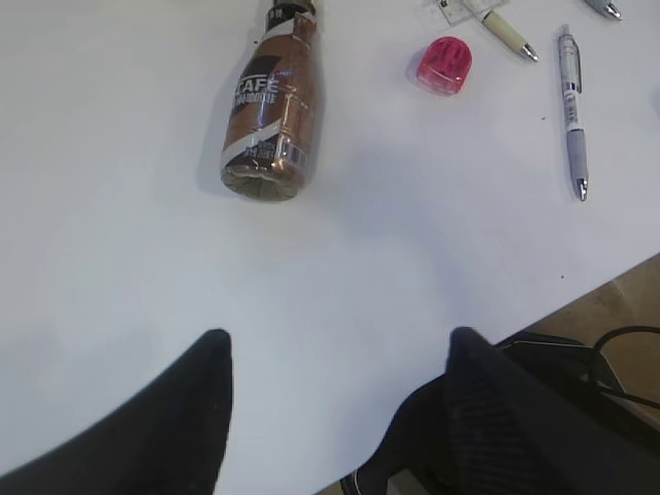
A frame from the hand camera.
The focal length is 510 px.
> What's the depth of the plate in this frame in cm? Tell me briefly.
No plate in view, so I can't say.
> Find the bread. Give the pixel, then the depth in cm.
I can't spot any bread.
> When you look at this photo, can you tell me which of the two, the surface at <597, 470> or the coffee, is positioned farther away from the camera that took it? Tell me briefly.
Farther: the coffee
